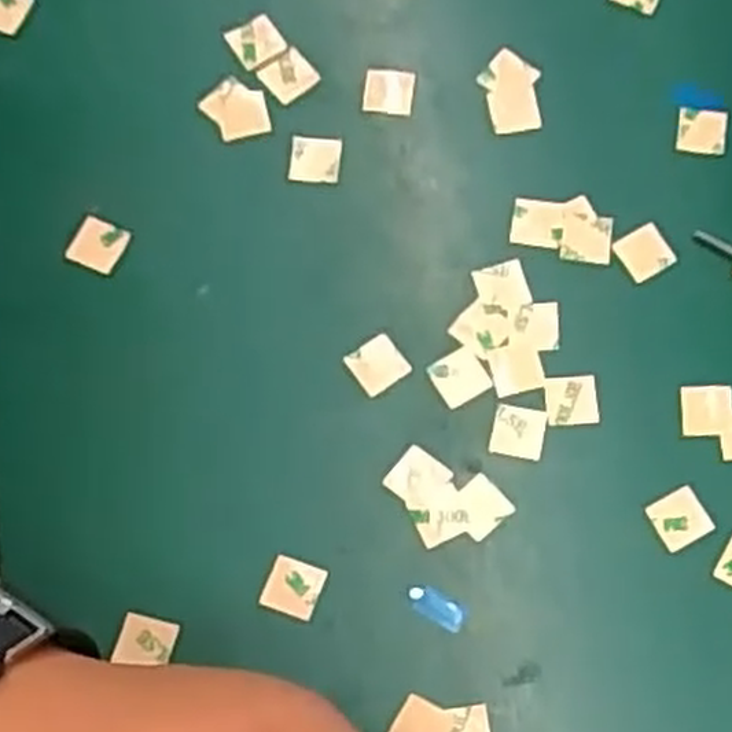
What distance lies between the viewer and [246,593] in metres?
0.301

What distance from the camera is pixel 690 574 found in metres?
0.289

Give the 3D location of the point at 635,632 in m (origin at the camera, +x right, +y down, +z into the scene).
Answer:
(0.076, 0.075, 0.285)

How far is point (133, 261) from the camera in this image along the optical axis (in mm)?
347

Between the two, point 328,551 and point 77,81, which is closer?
point 328,551

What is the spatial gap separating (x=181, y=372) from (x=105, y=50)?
0.117 meters

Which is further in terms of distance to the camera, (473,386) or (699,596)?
(473,386)

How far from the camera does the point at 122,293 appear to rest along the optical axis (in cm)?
34.3

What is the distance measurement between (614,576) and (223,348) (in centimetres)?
13.7

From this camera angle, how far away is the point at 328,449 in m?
0.315

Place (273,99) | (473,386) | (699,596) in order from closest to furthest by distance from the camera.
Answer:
(699,596), (473,386), (273,99)

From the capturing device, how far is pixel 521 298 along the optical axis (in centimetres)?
32.7

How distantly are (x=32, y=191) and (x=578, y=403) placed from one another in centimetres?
18.1

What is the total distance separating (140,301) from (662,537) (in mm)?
173

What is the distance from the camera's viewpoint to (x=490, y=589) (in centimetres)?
29.5

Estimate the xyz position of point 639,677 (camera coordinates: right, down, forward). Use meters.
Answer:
(0.076, 0.087, 0.279)

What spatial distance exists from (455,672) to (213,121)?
0.191 metres

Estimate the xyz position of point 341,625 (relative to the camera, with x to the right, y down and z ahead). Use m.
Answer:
(-0.007, 0.074, 0.296)

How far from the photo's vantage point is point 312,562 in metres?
0.302

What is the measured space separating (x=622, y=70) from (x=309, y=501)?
0.174 meters

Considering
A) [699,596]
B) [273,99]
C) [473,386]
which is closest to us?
[699,596]

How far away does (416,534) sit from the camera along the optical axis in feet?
0.991

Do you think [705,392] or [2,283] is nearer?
[705,392]
